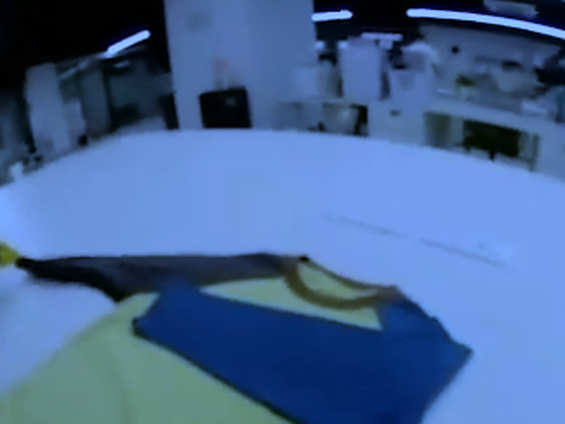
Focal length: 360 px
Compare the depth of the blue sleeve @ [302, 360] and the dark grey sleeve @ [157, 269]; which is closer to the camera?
the blue sleeve
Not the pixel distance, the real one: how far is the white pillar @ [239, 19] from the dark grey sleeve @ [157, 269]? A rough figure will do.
approximately 2851mm
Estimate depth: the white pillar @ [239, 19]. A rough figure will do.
approximately 2709mm
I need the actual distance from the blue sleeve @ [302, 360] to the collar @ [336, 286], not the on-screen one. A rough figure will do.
approximately 110mm
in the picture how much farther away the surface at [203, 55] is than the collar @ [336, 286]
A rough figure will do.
approximately 2593mm
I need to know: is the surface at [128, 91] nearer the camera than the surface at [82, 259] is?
no
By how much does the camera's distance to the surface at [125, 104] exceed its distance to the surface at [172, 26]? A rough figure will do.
approximately 1335mm
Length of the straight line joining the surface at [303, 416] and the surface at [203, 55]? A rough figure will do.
approximately 3242mm
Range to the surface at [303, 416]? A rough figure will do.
approximately 234mm
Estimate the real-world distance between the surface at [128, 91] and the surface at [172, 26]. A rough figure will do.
approximately 1635mm
